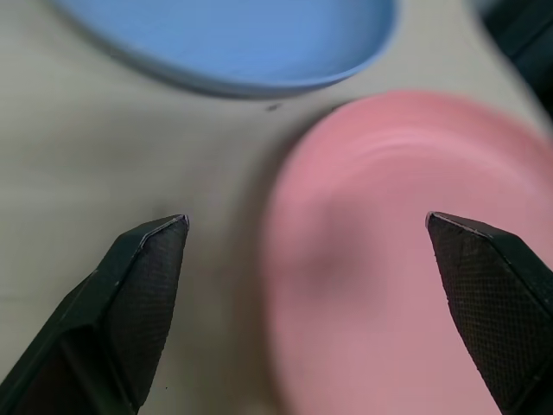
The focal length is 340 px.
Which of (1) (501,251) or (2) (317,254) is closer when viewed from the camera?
(1) (501,251)

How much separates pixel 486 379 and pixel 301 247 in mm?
69

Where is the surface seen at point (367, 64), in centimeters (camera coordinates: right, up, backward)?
(5.0, 7.7, -18.1)

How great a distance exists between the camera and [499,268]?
6.9 cm

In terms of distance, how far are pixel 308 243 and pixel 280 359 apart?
0.04 m

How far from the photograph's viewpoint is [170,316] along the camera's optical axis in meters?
0.08

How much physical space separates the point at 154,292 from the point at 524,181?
213 mm

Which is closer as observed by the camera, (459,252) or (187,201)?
(459,252)

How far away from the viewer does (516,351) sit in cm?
6.4

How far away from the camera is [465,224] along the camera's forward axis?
0.09m

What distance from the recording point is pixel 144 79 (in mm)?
155

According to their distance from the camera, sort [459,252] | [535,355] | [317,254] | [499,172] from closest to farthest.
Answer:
[535,355] < [459,252] < [317,254] < [499,172]

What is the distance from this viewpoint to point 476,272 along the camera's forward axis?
7.7 cm

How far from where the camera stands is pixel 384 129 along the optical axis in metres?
0.17

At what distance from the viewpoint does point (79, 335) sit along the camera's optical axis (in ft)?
0.18

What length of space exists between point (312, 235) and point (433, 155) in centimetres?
10.3

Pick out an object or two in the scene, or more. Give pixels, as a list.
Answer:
- round pink plate [406,259]

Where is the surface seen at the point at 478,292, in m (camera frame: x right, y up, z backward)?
(0.046, -0.019, -0.076)
